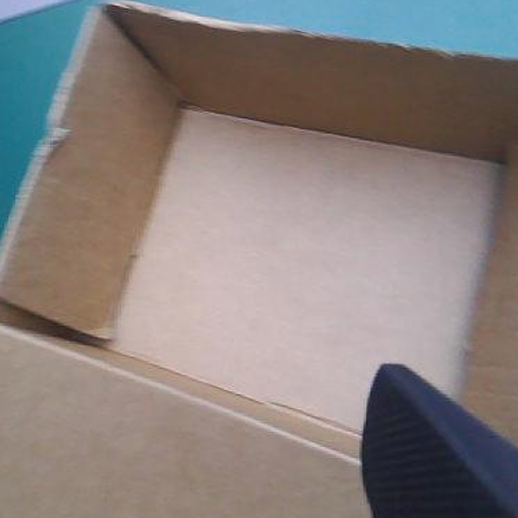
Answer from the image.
Query: Relative to my gripper, is the box @ (261,215) on the left or the right?
Result: right
Query: camera to the box @ (261,215) distance pls
(in centimetres)
Result: About 44.1 cm from the camera.
